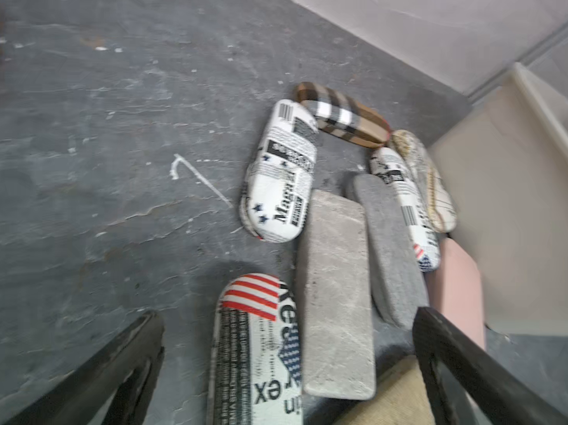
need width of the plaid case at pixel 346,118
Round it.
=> 5 cm.
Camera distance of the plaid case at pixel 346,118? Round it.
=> 34 cm.
